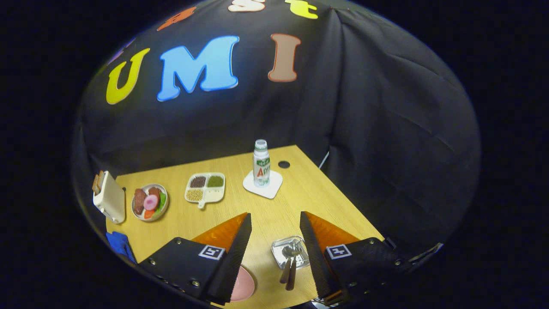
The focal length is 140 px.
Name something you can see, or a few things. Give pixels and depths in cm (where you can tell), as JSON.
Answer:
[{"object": "bottle", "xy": [261, 163], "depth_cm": 47.5}, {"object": "food plate", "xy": [149, 201]}, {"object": "blue cloth", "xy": [119, 243]}, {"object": "spoon", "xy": [289, 264], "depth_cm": 24.3}, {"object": "toaster", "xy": [110, 198]}, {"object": "square wire cutlery holder", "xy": [279, 248]}]

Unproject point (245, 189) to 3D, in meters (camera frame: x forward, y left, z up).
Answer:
(0.517, 0.122, -0.130)

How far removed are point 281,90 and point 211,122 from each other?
37.7cm

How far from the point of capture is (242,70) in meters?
0.47

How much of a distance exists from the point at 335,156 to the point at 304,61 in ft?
2.25

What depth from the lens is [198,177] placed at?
1.720ft

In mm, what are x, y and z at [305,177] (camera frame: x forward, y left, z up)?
(618, -124, -87)

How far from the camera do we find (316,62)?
0.56m

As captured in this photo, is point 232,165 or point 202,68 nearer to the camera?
point 202,68

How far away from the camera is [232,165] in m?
0.66

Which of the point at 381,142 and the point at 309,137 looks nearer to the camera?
the point at 381,142

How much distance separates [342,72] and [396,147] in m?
0.56

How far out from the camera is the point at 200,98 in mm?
474

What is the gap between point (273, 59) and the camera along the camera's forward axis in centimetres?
49.2

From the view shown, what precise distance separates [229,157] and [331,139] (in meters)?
0.64

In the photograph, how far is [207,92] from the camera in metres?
0.48

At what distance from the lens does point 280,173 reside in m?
0.63

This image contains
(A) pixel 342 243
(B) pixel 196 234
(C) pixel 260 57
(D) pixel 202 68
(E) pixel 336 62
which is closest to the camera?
(A) pixel 342 243
